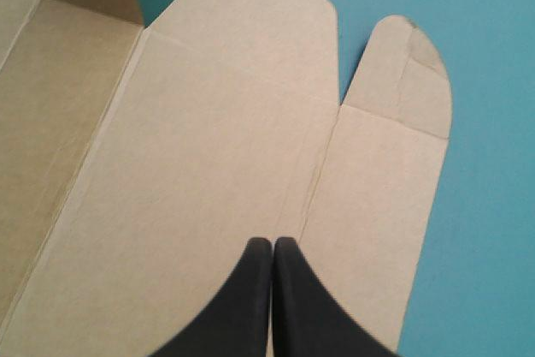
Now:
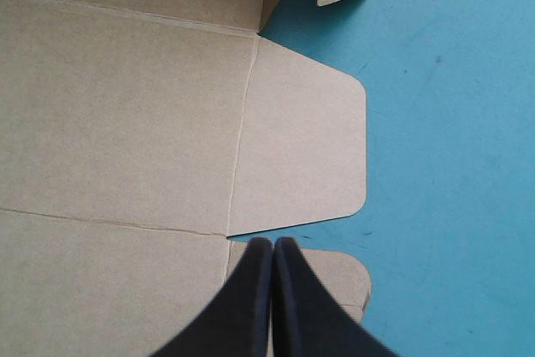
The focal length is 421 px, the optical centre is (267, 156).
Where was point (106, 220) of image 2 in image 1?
out of view
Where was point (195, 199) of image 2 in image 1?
out of view
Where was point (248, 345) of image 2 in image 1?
on the gripper
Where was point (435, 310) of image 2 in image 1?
out of view
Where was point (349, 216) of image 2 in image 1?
out of view
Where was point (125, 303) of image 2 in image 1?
out of view
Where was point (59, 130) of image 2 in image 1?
out of view
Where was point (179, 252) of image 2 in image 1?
out of view
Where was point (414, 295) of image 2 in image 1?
out of view
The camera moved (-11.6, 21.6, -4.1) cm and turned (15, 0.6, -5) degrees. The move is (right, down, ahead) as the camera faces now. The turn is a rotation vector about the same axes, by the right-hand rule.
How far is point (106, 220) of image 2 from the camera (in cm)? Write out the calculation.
Same point in image 1: out of view, so can't triangulate
Depth by eye ≈ 28.0 cm
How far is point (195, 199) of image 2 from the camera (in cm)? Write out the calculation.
Same point in image 1: out of view, so can't triangulate
Depth by eye ≈ 29.4 cm
